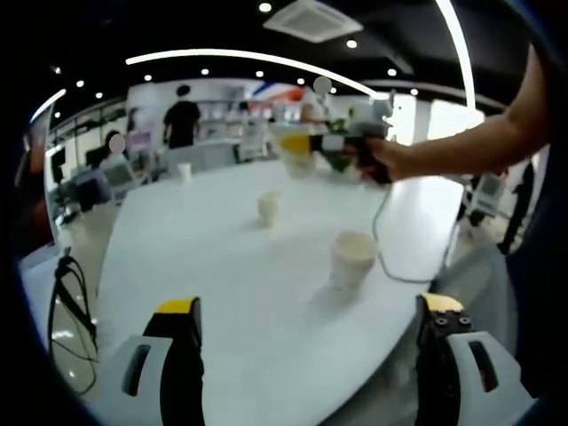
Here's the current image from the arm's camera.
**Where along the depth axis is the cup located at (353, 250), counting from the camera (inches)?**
approximately 11.1in

